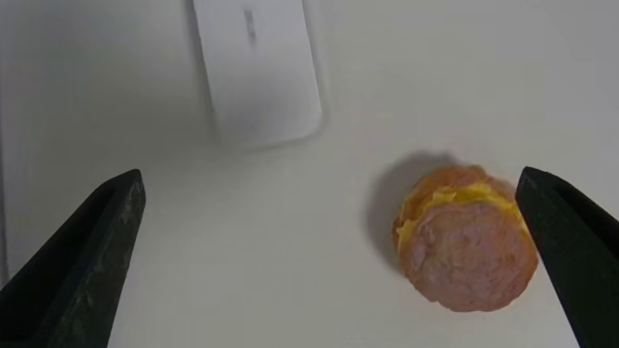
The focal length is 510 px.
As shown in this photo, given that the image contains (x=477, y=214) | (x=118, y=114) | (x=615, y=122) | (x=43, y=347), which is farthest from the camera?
(x=118, y=114)

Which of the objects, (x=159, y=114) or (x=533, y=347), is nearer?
(x=533, y=347)

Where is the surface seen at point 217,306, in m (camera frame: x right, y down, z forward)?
(-0.061, 0.087, 0.329)

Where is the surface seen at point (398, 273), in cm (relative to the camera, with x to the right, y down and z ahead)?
(5.5, 6.1, 31.4)

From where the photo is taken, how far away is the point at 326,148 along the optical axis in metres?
0.322

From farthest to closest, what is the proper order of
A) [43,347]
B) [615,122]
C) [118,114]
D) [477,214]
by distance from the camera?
[118,114] → [615,122] → [477,214] → [43,347]

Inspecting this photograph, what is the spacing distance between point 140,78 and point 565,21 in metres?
0.267

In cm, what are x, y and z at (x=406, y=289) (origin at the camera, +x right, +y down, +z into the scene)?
(5.9, 7.1, 31.3)

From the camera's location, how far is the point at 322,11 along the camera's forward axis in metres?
0.325

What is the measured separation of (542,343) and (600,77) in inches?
6.31

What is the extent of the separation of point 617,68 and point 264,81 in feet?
0.686

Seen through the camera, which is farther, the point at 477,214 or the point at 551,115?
the point at 551,115

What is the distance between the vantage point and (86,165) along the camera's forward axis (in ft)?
1.116

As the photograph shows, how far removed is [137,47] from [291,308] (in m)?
0.199

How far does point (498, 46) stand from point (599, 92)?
0.064m

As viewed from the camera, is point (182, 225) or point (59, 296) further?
point (182, 225)

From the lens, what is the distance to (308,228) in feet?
1.056

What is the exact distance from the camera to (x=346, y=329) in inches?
12.49

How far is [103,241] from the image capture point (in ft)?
0.301

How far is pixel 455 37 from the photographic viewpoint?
12.43 inches

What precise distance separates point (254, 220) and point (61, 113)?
0.505 ft

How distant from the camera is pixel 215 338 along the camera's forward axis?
32.9cm

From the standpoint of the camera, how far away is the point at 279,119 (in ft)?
1.070
